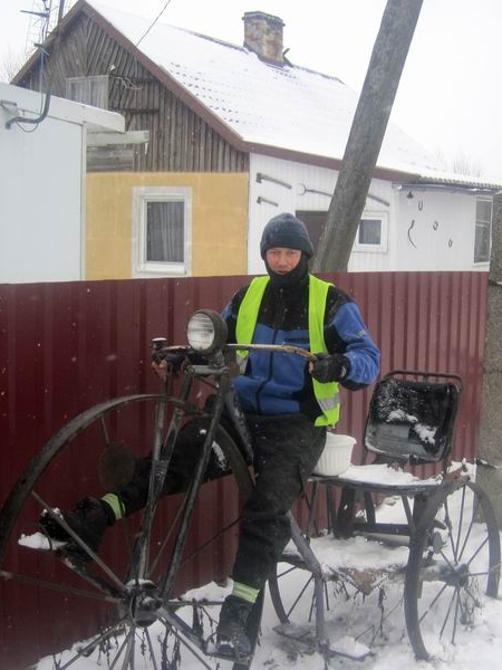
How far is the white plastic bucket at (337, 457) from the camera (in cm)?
360.0
